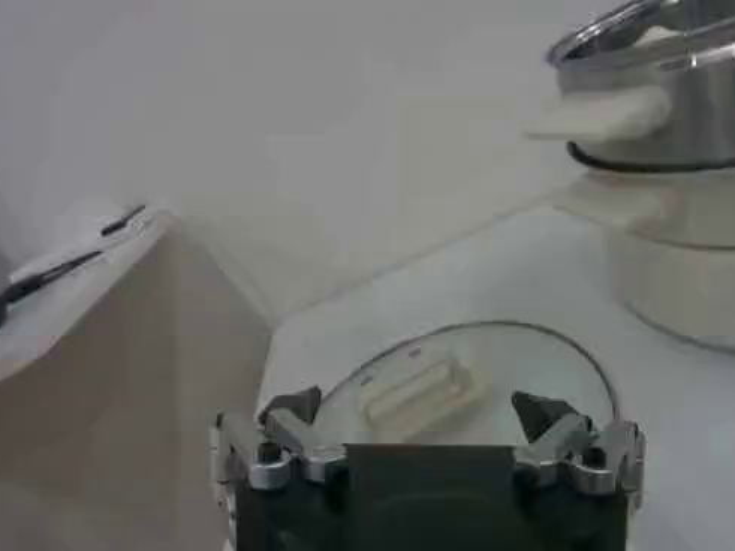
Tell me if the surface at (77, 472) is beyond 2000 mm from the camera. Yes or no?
no
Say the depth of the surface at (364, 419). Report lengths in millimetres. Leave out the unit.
375
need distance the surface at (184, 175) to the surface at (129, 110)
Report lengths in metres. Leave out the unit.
0.096
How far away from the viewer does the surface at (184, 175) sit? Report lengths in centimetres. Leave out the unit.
63.9
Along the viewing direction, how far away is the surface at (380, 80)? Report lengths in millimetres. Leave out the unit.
613
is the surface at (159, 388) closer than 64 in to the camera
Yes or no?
yes
